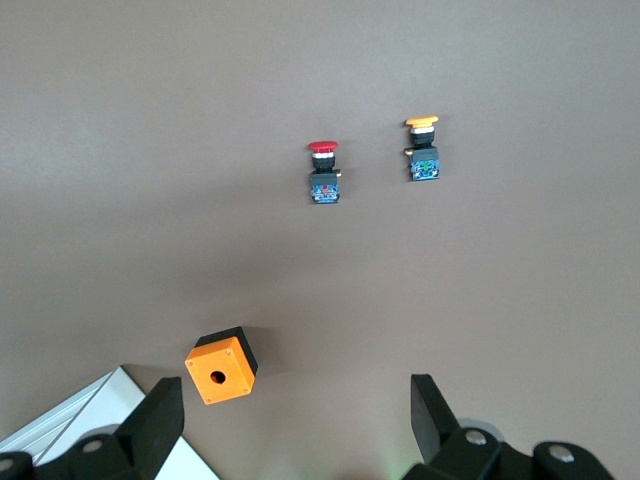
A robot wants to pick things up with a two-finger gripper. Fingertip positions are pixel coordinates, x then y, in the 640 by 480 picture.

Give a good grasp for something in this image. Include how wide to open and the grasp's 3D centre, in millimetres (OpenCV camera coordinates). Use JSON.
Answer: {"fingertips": [[397, 151], [441, 146]], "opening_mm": 56, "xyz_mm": [125, -119, 497]}

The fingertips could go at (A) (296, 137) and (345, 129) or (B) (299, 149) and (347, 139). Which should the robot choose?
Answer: B

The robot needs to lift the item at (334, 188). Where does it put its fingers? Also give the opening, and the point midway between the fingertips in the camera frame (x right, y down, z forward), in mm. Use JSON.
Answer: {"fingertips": [[304, 173], [347, 171]], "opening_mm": 57, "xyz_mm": [5, -91, 508]}

